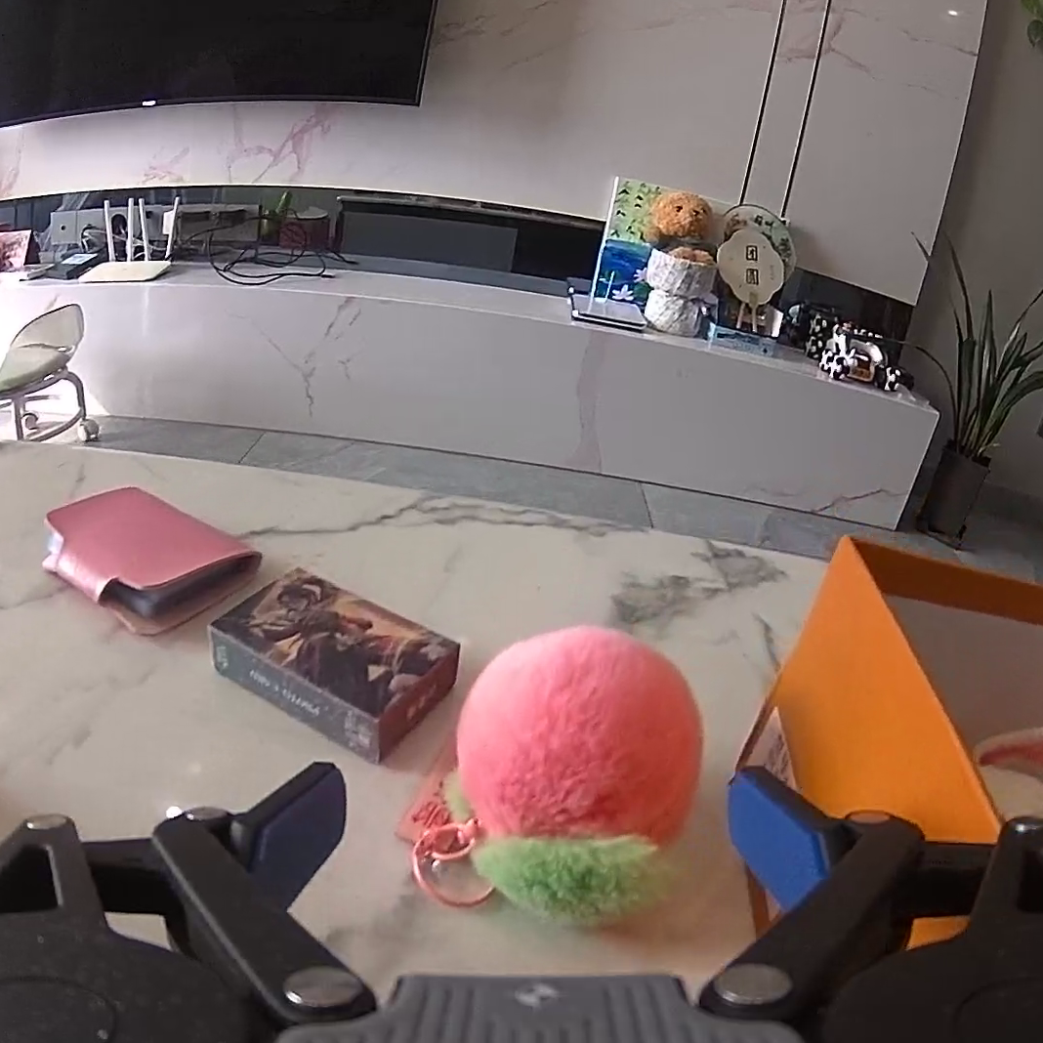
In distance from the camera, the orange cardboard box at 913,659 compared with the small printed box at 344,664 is closer.
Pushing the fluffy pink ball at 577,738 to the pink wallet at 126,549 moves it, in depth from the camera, farther
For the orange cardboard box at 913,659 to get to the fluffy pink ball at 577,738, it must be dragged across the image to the left.
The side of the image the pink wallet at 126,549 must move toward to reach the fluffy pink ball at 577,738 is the right.
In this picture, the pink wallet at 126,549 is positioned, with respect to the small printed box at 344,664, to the left.
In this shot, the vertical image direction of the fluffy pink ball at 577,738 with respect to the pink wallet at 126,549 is down.
